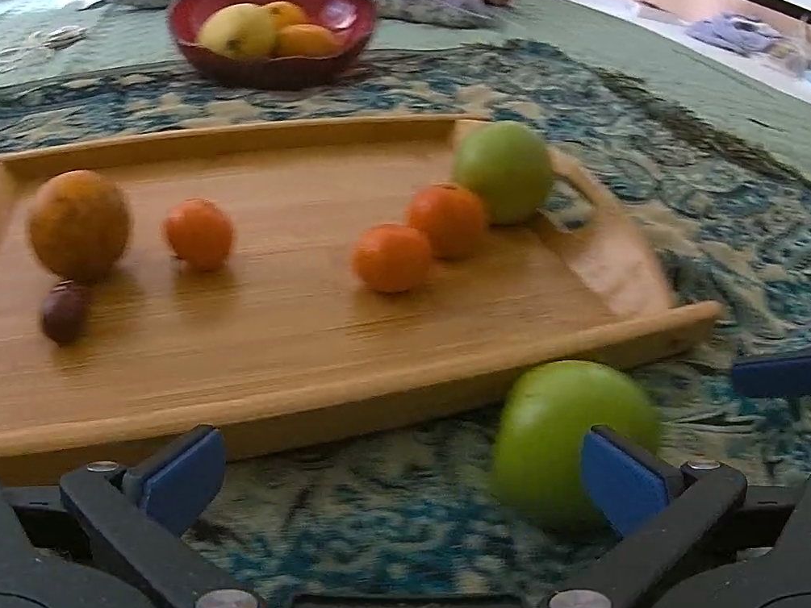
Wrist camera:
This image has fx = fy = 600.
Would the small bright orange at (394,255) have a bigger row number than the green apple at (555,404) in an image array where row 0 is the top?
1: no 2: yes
1

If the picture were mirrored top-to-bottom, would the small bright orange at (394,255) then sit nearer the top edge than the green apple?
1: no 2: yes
1

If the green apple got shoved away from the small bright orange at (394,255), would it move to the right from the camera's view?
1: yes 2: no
1

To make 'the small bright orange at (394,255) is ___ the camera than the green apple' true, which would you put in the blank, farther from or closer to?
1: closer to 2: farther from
2

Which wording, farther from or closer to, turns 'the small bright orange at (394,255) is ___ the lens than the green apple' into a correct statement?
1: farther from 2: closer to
1

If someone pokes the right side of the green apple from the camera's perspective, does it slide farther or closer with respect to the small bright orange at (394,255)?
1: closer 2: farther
1

